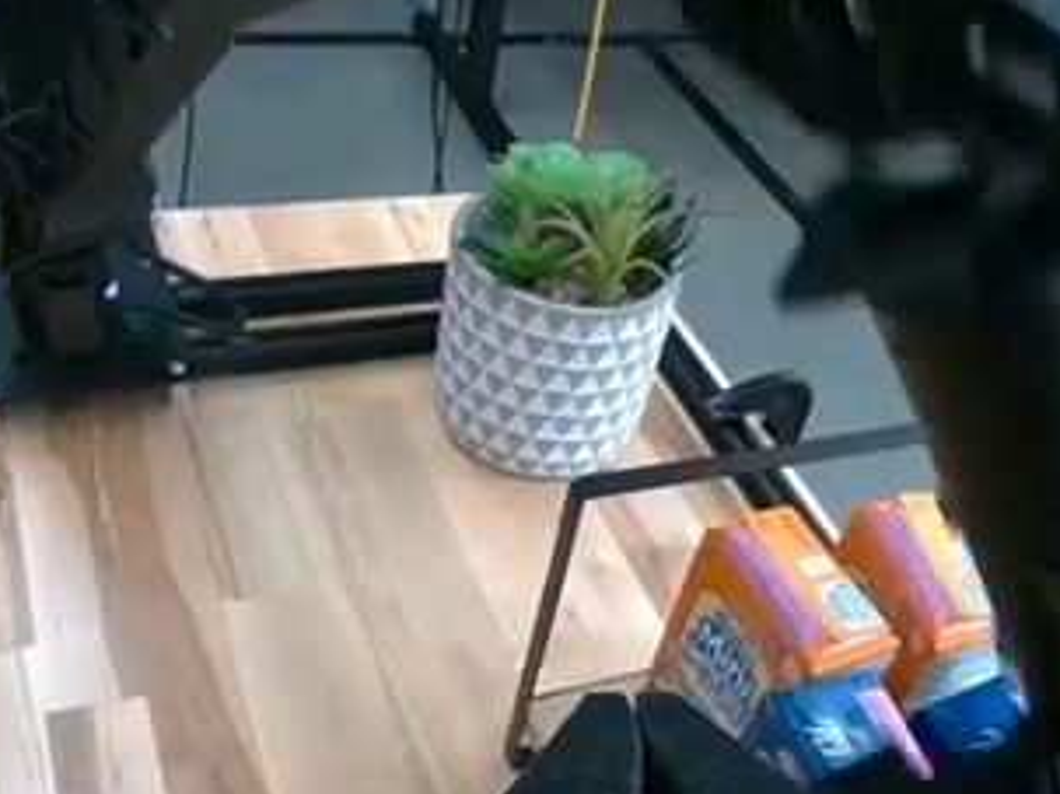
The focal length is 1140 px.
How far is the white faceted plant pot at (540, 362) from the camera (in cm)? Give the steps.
Real size ≈ 12.7 cm
Edge pixels: (442, 321), (650, 395)
Apparent size = sqrt((650 - 442)^2 + (395 - 321)^2) = 221 px
Distance = focal length * real size / apparent size = 1140 * 12.7 / 221 = 65.5 cm
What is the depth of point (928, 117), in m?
0.205
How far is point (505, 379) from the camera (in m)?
0.636
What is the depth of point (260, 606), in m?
0.587
